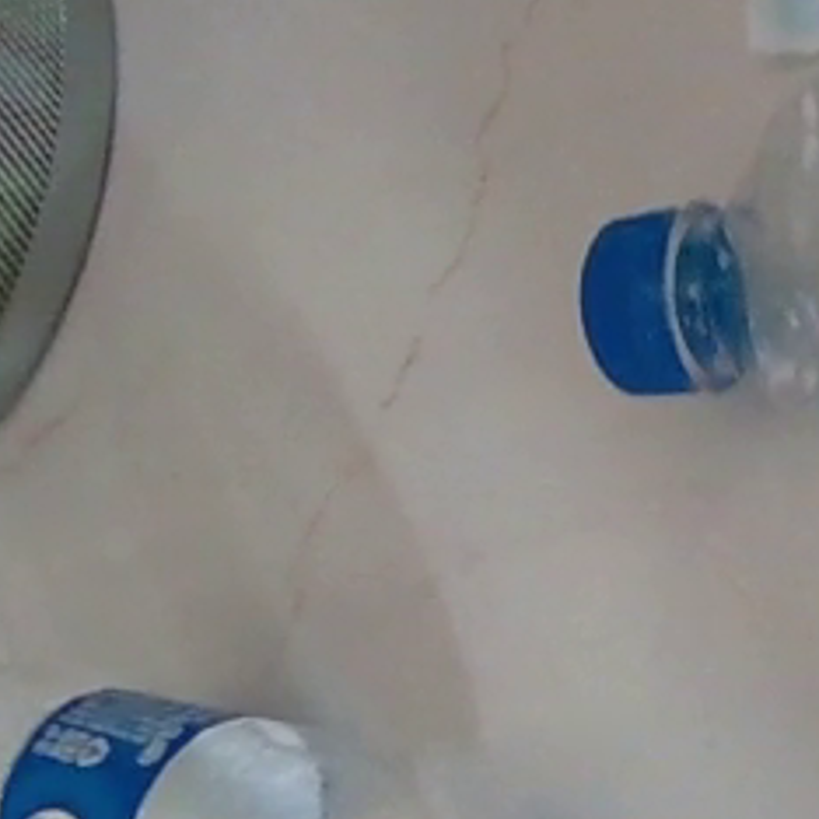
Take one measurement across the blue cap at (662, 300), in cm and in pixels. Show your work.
Physical span ~ 3.1 cm
Edge pixels: (655, 210), (670, 392)
Apparent span = sqrt((670 - 655)**2 + (392 - 210)**2) = 183 px
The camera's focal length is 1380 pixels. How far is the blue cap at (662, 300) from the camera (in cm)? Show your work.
Depth = focal length * physical span / apparent span = 1380 * 3.1 / 183 = 23.4 cm
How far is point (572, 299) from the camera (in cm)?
29.1
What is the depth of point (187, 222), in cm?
36.9
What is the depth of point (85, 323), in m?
0.39
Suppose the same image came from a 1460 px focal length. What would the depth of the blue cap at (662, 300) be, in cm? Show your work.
Depth = focal length * physical span / apparent span = 1460 * 3.1 / 183 = 24.7 cm
